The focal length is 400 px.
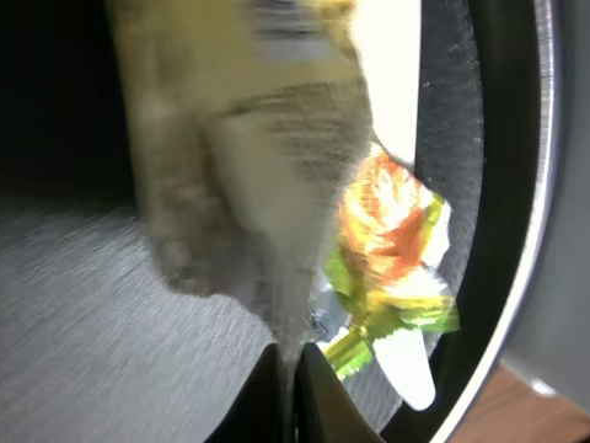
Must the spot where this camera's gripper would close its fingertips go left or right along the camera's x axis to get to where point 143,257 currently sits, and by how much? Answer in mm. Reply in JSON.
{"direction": "left", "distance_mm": 41}

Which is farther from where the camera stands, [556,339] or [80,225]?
[556,339]

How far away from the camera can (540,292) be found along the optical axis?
0.15m

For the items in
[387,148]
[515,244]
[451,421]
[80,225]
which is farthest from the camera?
[451,421]

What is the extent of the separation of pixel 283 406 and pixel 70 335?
0.08 m

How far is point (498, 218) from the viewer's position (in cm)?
14.7

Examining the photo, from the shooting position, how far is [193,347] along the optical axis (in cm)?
13.1

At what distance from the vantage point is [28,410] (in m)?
0.12

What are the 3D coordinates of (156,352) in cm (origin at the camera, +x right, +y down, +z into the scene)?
(-4.4, 4.2, 12.7)

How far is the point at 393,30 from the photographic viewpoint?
11.0cm

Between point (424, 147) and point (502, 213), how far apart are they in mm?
43

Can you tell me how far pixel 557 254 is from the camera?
0.14 metres

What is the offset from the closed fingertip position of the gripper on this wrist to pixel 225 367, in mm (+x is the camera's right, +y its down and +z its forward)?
(-23, 17, 44)

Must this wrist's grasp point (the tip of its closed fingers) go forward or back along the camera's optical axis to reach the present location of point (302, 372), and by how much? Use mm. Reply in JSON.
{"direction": "back", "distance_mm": 18}

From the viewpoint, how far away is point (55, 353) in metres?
0.11

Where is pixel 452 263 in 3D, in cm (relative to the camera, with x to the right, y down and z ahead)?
(6.1, 1.7, 15.5)

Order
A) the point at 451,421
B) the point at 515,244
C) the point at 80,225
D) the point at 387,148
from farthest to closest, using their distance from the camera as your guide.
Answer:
the point at 451,421, the point at 515,244, the point at 387,148, the point at 80,225

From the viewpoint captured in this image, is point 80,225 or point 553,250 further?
point 553,250

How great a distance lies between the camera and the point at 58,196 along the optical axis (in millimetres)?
98

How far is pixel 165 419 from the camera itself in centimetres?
13.9

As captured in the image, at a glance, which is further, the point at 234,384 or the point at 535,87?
the point at 234,384

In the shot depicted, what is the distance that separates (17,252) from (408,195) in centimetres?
11.0

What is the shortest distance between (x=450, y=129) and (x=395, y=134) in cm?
2.1

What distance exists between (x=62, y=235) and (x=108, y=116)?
3.3 centimetres

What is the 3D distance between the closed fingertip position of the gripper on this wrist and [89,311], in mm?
60

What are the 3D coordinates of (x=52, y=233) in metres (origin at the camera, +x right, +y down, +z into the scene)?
(-0.062, 0.003, 0.101)

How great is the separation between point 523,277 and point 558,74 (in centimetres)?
7.3
